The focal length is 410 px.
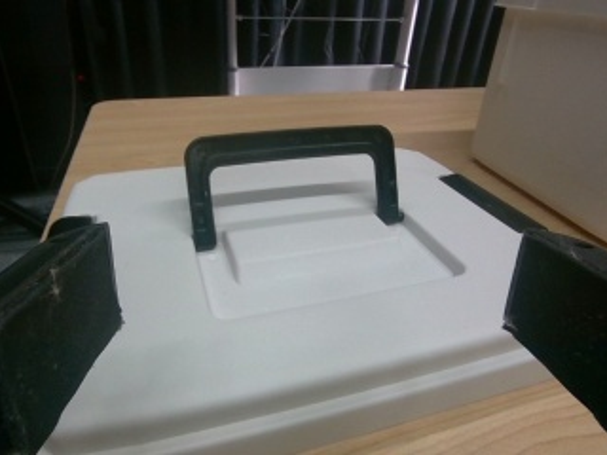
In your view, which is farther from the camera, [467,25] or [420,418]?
[467,25]

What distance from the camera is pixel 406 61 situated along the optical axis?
2123mm

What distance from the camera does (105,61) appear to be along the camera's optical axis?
1503mm

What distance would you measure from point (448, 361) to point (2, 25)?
1.719m

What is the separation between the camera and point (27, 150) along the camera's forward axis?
4.897 feet

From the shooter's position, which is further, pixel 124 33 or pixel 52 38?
pixel 124 33

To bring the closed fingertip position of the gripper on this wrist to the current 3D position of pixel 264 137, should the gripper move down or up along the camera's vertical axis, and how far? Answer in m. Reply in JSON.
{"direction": "up", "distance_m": 0.049}

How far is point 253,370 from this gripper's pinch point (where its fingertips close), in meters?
0.045

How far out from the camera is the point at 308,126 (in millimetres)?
430

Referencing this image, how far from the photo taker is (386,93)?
570mm

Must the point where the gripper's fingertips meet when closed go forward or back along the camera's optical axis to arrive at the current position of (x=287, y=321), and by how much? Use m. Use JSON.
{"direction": "forward", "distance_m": 0.036}

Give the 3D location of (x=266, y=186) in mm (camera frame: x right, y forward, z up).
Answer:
(-22, 240, 24)

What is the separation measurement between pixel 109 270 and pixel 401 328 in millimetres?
104

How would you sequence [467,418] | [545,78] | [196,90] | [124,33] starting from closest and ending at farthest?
[467,418] < [545,78] < [124,33] < [196,90]

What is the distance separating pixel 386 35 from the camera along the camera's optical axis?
2071mm

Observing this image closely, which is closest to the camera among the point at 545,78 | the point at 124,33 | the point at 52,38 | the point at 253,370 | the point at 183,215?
the point at 253,370

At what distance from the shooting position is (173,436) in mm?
117

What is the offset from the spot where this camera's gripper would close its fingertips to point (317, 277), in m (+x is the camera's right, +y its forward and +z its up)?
(0.005, 0.063, -0.014)

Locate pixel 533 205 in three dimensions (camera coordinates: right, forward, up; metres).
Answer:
(0.164, 0.306, 0.016)

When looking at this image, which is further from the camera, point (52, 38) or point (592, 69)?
point (52, 38)

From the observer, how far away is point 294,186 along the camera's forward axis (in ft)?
0.796

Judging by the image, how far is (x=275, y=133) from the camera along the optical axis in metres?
0.192

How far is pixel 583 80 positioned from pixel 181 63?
5.891ft

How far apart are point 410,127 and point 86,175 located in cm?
32.0

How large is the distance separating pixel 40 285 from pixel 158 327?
0.269 ft

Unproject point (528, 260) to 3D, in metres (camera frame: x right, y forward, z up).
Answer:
(0.047, 0.090, -0.007)

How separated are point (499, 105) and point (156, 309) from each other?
0.312 m
